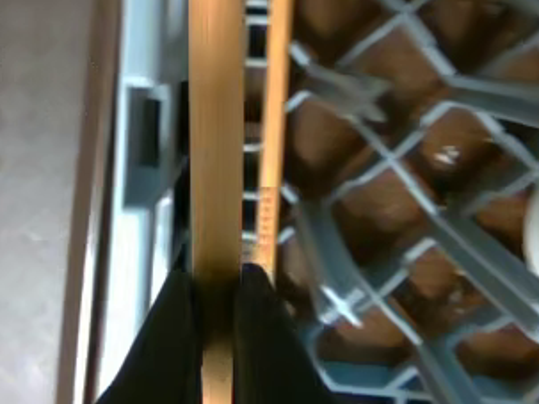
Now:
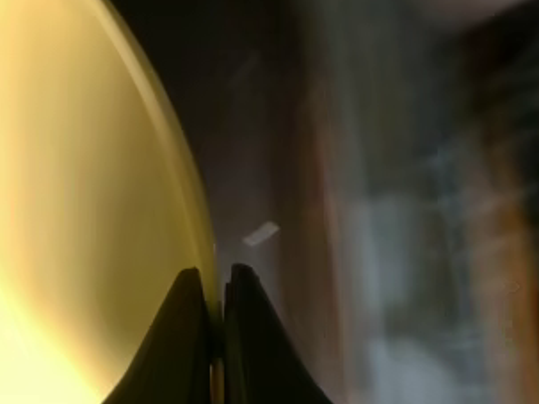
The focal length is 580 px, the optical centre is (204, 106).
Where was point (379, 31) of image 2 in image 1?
out of view
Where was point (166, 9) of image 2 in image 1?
out of view
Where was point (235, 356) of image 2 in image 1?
on the gripper
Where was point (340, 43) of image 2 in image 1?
out of view
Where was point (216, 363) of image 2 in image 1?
on the gripper
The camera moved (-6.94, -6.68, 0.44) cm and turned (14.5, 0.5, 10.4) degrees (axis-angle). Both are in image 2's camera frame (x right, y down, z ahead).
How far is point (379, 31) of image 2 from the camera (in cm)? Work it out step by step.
In image 1: out of view, so can't triangulate
Estimated depth ≈ 23.3 cm
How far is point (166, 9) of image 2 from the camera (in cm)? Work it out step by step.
In image 1: out of view, so can't triangulate
Estimated depth ≈ 24.6 cm
